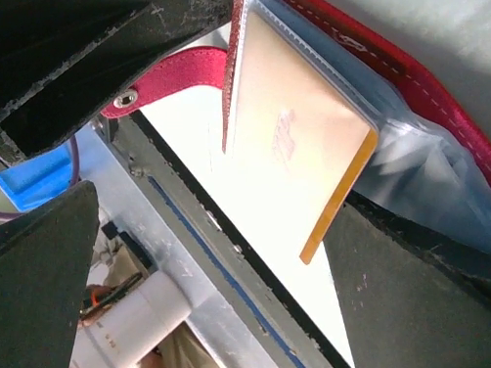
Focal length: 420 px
**Question:** Which direction, right or left, must x grow across the image so that the wallet seen at [199, 67] gets a larger x than the gold credit card seen at [302, 140]? Answer in JSON.
**Answer:** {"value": "left"}

**Question:** If a push sent the gold credit card seen at [302, 140] sliding away from the wallet seen at [199, 67], which direction would it head from the camera's viewpoint, right or left? Answer in JSON.
**Answer:** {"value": "right"}

